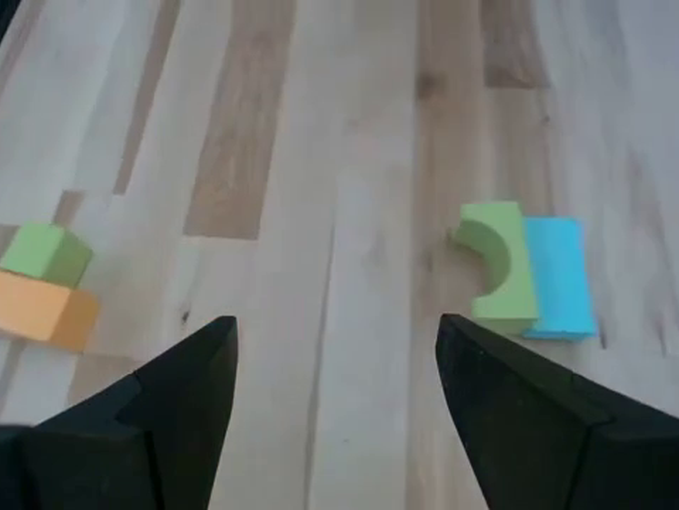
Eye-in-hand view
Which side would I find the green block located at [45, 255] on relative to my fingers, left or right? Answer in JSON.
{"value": "left"}
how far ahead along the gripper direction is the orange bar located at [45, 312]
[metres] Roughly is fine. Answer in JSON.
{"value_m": 0.11}
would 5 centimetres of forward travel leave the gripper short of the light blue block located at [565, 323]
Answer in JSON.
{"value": true}
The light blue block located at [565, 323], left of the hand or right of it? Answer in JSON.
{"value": "right"}
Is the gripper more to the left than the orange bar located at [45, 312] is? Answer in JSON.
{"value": false}
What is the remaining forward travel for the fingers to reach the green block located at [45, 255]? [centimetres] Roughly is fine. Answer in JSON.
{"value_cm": 14}
